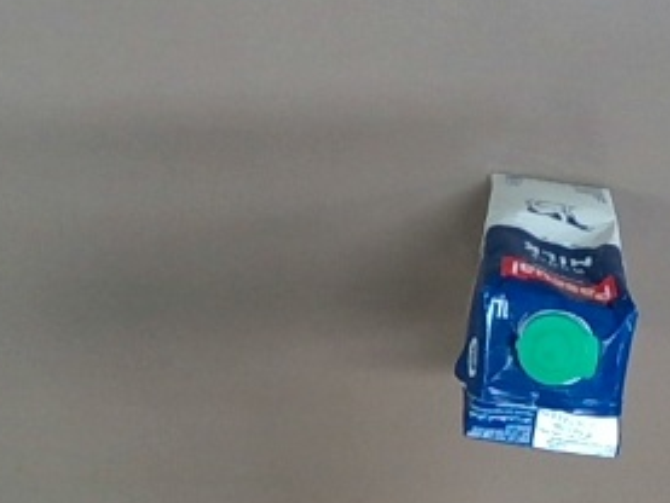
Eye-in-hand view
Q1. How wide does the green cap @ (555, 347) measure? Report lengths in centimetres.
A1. about 3.5 centimetres

